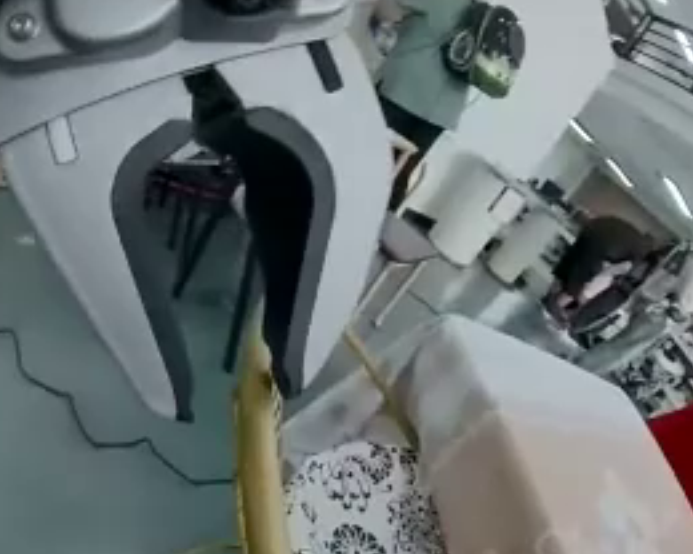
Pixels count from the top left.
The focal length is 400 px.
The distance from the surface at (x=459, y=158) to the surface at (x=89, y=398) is 2.88 meters.
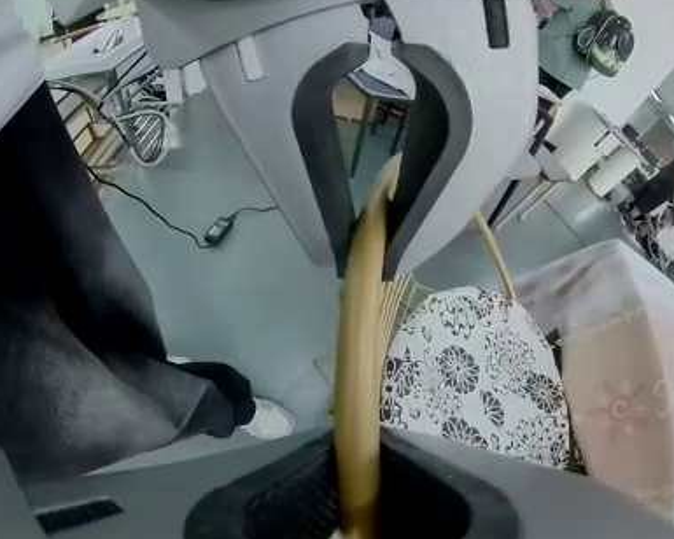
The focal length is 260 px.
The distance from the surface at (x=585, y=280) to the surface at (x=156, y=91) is 2.44 meters.
